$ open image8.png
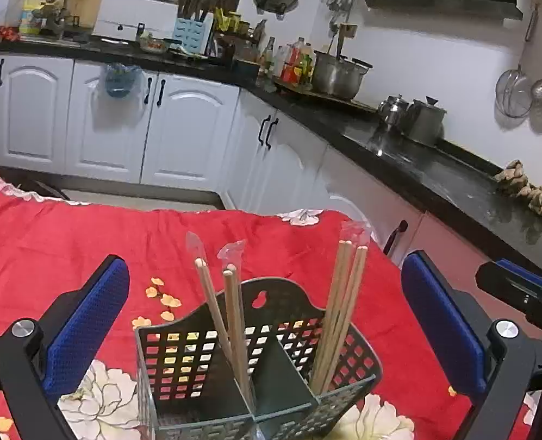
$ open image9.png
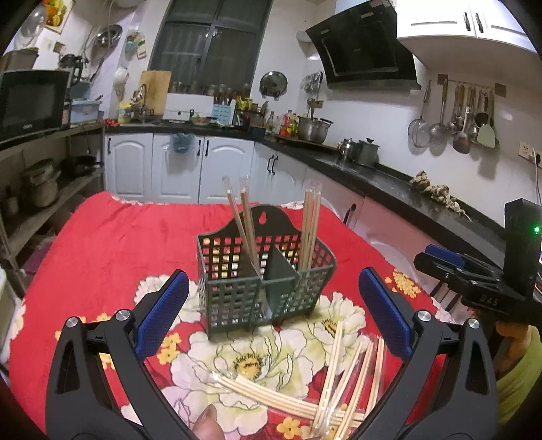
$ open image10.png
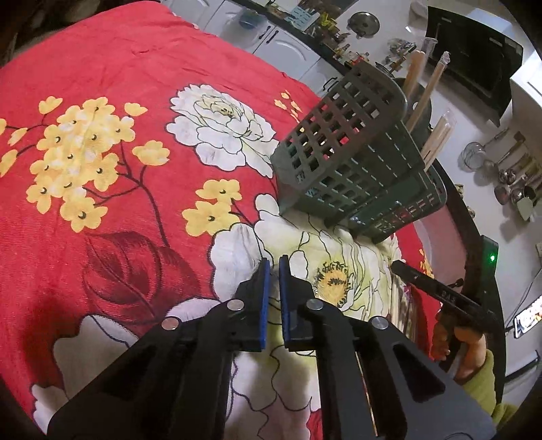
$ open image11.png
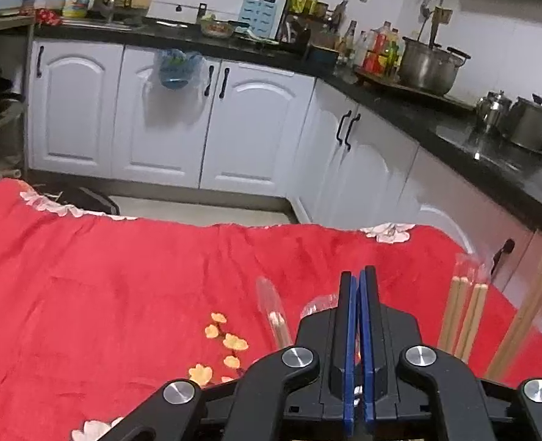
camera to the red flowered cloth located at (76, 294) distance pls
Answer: 14.1 inches.
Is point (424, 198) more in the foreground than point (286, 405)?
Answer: no
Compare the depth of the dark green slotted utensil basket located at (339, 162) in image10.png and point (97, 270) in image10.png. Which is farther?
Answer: The dark green slotted utensil basket located at (339, 162) in image10.png is further away.
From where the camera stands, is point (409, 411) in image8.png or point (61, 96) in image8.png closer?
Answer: Point (409, 411) in image8.png is nearer the lens.
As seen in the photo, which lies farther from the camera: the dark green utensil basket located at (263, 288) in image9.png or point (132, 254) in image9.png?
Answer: Point (132, 254) in image9.png lies farther out.
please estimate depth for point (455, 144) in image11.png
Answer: That's 26.6 inches.
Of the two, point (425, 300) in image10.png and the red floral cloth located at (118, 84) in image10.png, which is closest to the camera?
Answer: Should be the red floral cloth located at (118, 84) in image10.png.
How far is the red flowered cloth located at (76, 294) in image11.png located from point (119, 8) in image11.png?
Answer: The distance is about 69.8 inches.
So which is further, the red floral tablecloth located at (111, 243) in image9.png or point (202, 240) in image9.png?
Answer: The red floral tablecloth located at (111, 243) in image9.png, it's more distant.
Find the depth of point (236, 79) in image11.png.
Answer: Estimated at 57.1 inches.
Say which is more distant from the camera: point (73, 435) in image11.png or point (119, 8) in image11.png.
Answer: Point (119, 8) in image11.png, by depth.
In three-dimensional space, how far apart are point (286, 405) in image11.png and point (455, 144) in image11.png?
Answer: Around 28.7 inches, point to point.
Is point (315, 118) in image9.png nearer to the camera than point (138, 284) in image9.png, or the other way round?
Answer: Point (138, 284) in image9.png, it seems.
